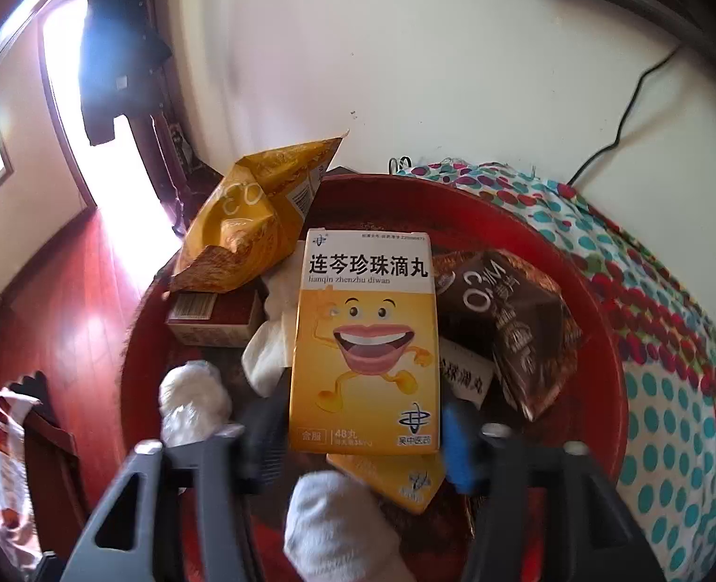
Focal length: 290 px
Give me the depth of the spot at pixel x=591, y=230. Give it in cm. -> 27.3 centimeters
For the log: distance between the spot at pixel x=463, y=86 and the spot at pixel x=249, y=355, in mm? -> 455 millimeters
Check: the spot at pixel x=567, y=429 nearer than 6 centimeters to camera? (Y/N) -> N
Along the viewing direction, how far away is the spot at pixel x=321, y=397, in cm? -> 9.0 centimeters
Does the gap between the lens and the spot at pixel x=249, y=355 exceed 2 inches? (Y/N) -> Y
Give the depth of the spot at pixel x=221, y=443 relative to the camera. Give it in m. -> 0.066 meters
